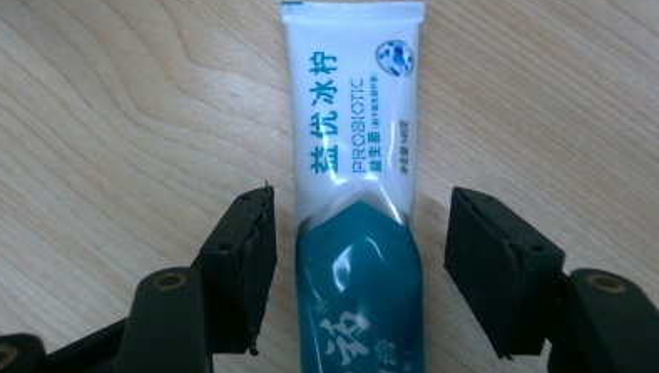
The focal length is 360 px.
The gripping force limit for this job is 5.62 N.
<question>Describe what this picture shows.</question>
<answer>A white and teal tube with Chinese lettering lies on a light wood-grain surface between two black gripper fingers.</answer>
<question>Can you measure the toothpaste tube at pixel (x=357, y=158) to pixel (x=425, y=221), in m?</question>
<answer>0.034 m</answer>
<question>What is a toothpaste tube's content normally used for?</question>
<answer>Cleaning teeth.</answer>
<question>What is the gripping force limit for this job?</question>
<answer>The gripping force limit is 5.62 N.</answer>
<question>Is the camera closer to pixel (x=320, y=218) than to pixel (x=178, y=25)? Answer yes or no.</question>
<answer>Yes</answer>
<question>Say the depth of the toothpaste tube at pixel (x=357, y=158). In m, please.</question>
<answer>0.103 m</answer>
